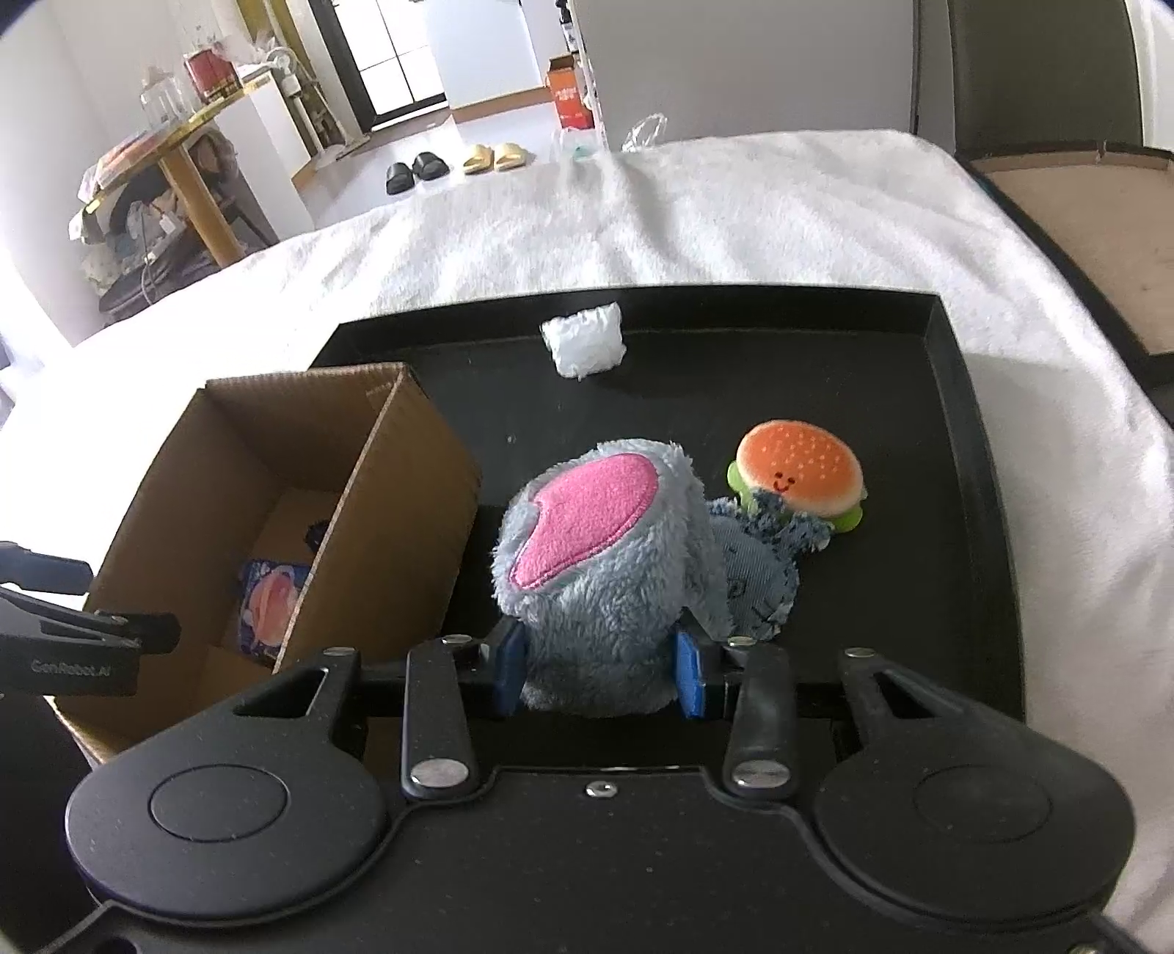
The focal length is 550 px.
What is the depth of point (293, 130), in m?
2.100
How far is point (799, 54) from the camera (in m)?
1.013
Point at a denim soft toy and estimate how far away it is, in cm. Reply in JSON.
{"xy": [764, 580], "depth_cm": 20.6}
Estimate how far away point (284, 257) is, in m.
0.577
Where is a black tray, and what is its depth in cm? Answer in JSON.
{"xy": [954, 514], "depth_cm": 21.6}
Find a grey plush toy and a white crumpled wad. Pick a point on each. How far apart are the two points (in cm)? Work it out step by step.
Grey plush toy: pixel (610, 544), depth ≈ 12.3 cm
White crumpled wad: pixel (585, 340), depth ≈ 28.9 cm
Gap across the image ≈ 9.2 cm
Depth gap = 28.9 − 12.3 = 16.6 cm
Straight-line distance = √(gap across the image² + depth gap²) = √(9.2² + 16.6²) = 19.0 cm
